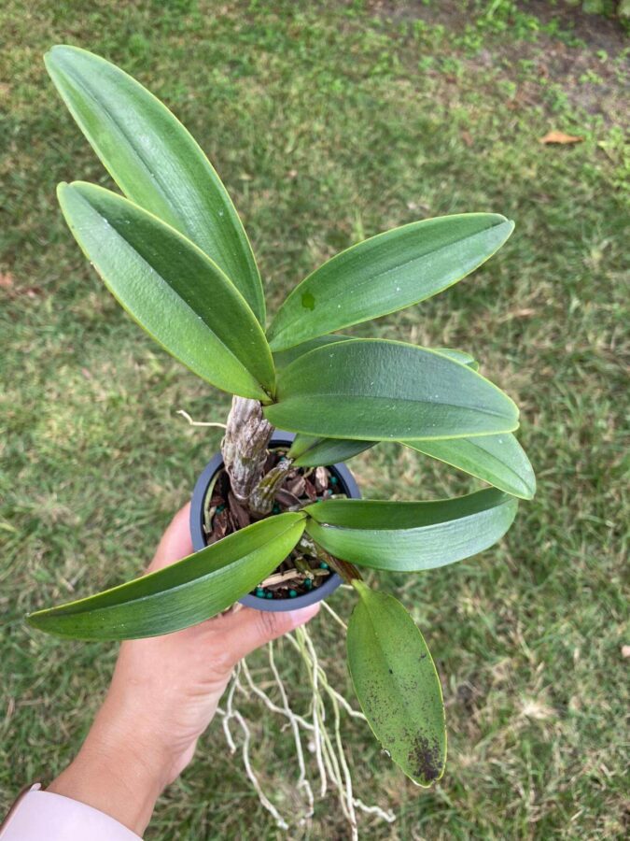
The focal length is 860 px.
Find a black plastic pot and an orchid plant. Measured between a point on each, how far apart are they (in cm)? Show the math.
Black plastic pot: pixel (202, 544), depth ≈ 47.4 cm
Orchid plant: pixel (297, 393), depth ≈ 37.3 cm
Offset across the image ≈ 9.6 cm
Depth offset = 47.4 - 37.3 = 10.1 cm
Distance = √(offset across the image² + depth offset²) = √(9.6² + 10.1²) = 13.9 cm
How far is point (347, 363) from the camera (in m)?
0.36
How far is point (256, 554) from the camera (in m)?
0.39
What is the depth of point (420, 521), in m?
0.40
